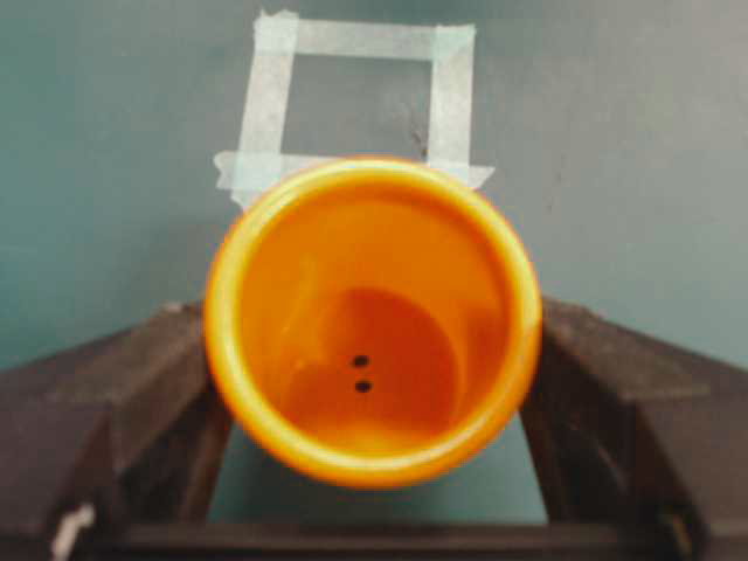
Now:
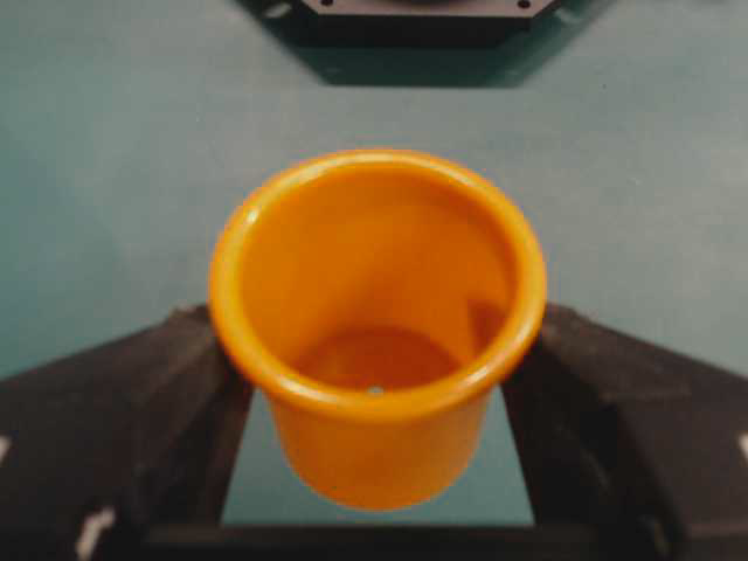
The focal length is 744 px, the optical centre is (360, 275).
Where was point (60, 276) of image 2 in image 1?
out of view
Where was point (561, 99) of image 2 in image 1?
out of view
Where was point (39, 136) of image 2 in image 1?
out of view
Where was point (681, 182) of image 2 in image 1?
out of view
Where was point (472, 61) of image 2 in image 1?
out of view
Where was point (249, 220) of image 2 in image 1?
moved
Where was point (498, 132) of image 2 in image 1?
out of view
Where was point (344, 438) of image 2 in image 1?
out of view
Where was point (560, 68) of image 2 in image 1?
out of view
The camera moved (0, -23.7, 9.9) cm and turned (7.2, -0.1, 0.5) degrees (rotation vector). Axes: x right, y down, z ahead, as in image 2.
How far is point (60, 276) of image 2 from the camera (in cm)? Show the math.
Same point in image 1: out of view, so can't triangulate
Estimated depth ≈ 24.1 cm
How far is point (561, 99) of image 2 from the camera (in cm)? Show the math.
Same point in image 1: out of view, so can't triangulate
Estimated depth ≈ 28.0 cm
